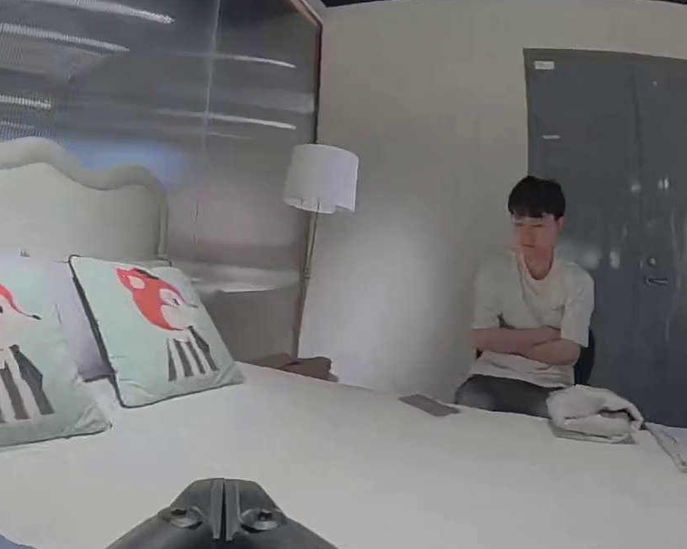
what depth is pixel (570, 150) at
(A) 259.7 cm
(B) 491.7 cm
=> (A)
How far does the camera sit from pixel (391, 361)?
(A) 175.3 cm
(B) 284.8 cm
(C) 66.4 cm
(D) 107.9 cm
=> (B)
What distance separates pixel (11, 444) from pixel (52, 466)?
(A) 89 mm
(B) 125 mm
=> (A)
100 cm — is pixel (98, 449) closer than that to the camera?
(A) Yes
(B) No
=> (A)
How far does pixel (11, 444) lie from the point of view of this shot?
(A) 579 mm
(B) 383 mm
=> (A)
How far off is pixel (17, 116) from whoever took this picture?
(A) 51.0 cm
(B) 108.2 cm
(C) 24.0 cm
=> (B)
